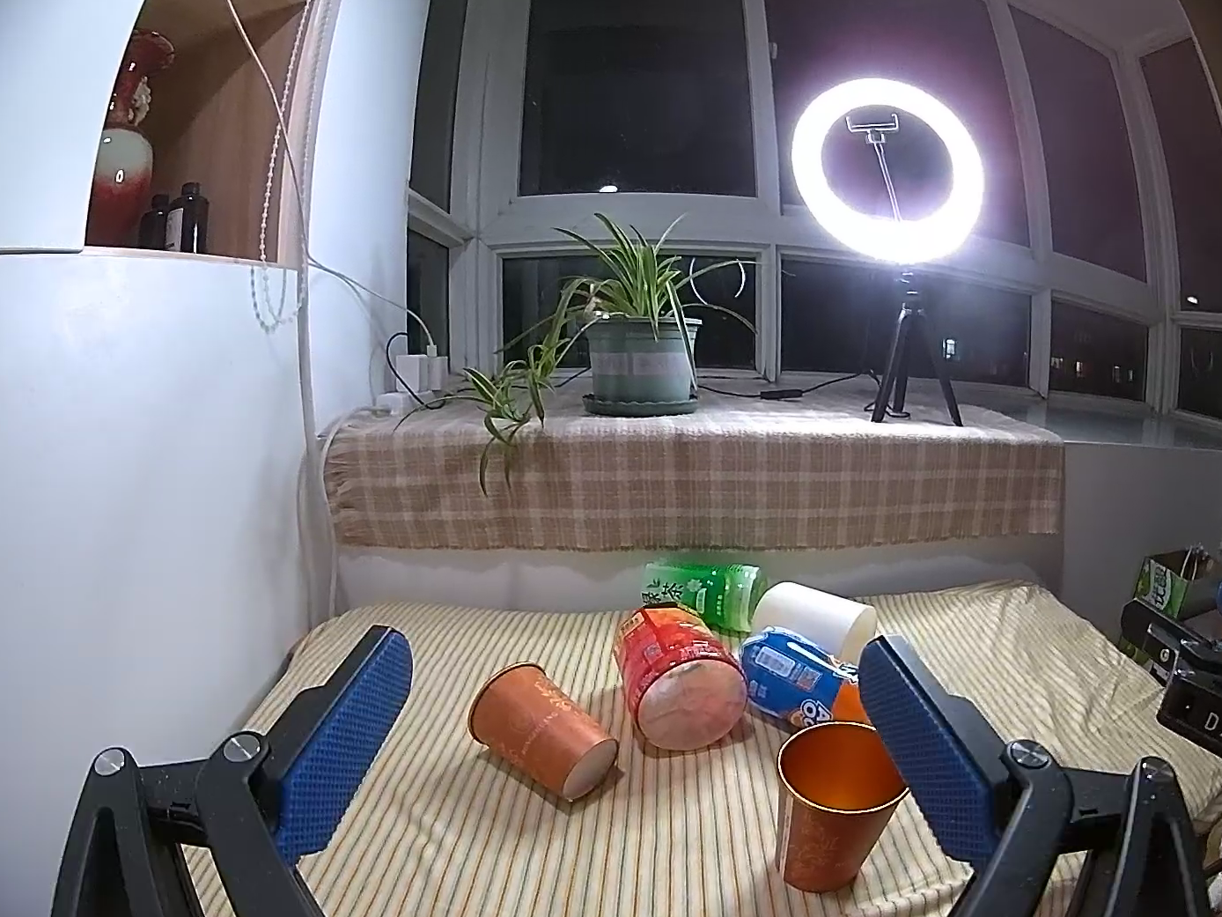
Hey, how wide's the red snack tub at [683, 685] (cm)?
8.0 centimeters

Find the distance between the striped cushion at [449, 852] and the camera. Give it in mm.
256 millimeters

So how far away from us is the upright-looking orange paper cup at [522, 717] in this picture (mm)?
316 millimeters

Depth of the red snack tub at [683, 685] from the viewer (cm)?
34.1 centimeters

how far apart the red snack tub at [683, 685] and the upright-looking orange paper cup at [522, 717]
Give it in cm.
10.7 centimeters

